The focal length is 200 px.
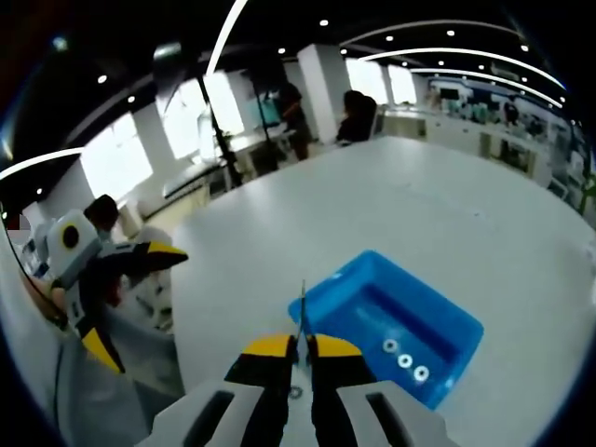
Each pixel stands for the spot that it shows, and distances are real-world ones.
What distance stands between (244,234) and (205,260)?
0.349 feet

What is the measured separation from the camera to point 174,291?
1.073 ft

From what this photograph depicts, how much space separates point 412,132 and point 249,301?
3.481 m

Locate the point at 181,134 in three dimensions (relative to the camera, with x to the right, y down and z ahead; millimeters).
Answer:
(-2271, -1985, 2875)

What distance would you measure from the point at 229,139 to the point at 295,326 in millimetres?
2915

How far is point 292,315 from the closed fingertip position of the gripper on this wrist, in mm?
64

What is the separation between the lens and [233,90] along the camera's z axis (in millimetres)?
2911

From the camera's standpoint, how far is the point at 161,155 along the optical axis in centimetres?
286.0

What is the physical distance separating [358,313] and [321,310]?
0.047 meters

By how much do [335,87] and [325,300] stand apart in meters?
3.854

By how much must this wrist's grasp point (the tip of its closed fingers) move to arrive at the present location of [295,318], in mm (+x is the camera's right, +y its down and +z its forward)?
(-9, 17, 59)

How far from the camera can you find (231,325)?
9.79 inches

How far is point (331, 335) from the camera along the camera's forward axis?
207mm

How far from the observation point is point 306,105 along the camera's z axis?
3504mm

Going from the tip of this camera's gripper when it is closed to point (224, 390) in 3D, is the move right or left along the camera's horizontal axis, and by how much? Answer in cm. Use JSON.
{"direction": "left", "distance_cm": 2.9}

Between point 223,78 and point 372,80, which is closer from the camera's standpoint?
point 223,78

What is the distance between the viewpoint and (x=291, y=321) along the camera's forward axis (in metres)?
0.238

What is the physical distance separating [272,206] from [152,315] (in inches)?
27.92

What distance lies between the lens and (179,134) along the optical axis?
2856 mm

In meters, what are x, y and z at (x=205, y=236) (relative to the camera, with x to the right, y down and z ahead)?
(-0.248, -0.007, 0.475)

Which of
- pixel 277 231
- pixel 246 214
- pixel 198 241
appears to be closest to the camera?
pixel 277 231

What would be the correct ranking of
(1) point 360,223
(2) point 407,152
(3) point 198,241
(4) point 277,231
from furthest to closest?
1. (2) point 407,152
2. (3) point 198,241
3. (4) point 277,231
4. (1) point 360,223

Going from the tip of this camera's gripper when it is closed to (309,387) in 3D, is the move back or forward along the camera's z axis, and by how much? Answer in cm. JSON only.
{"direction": "forward", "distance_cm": 3.9}

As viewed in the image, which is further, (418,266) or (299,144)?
(299,144)

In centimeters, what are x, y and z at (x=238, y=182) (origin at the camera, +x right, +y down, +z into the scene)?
(-29.1, -26.4, 87.9)

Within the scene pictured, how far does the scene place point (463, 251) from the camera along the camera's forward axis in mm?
245

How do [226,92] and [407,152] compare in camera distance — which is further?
[226,92]
